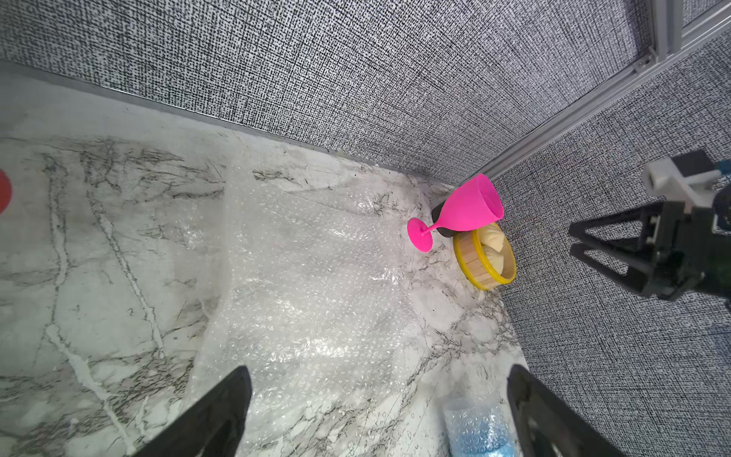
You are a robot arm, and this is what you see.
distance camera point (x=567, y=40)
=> Its depth is about 44 cm.
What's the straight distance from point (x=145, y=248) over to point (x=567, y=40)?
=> I get 68 cm.
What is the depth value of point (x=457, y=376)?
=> I'd estimate 46 cm.
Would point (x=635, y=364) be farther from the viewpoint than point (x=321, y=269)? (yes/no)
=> Yes
